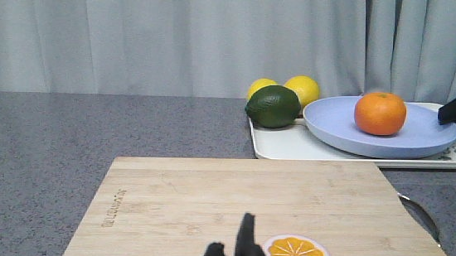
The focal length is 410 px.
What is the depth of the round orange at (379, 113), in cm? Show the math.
Real span ≈ 7.3 cm
Opposite edges: (354, 111), (405, 115)
Span in pixels = √((405 − 354)² + (115 − 111)²) = 51 px
Depth = focal length × real span ÷ span in pixels = 410 × 7.3 ÷ 51 = 58.7 cm
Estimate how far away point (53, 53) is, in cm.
76.0
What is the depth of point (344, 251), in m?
0.359
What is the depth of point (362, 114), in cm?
61.4
